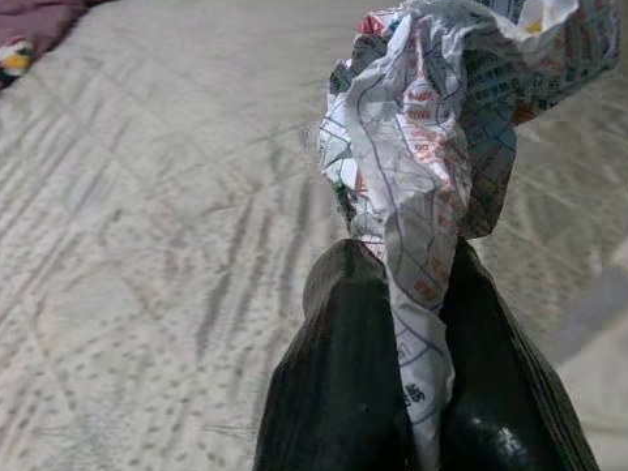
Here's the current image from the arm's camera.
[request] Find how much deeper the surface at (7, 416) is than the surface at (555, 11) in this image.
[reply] 401 millimetres.
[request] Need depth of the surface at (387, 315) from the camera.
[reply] 63 millimetres.
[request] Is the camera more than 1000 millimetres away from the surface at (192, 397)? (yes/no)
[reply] No.
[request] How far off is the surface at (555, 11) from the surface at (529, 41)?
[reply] 7 millimetres.
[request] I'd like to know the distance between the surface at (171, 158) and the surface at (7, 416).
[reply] 379 millimetres.
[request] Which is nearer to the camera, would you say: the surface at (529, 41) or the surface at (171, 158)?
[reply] The surface at (529, 41).
